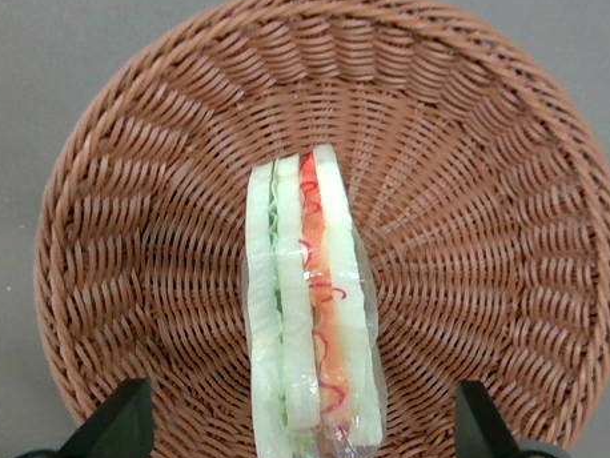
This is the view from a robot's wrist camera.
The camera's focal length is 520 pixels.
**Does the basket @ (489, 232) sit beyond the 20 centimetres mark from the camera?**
yes

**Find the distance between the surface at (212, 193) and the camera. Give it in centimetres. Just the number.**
29.1

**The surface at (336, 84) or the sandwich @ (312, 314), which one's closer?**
sandwich @ (312, 314)

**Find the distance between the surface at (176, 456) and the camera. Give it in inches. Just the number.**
11.3

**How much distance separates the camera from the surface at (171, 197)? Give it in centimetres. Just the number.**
29.5

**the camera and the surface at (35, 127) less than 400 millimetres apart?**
yes

